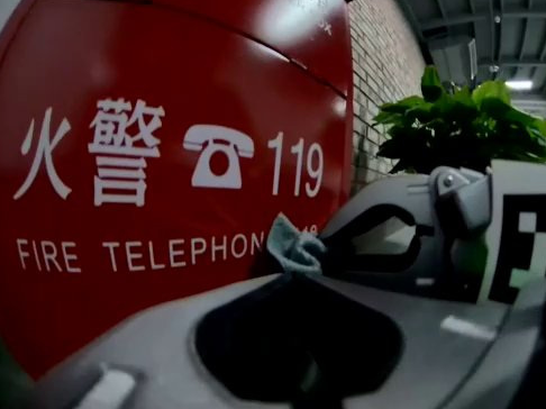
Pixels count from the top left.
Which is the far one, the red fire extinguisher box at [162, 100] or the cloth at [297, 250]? The cloth
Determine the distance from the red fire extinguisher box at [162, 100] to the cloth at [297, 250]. 13.5 cm
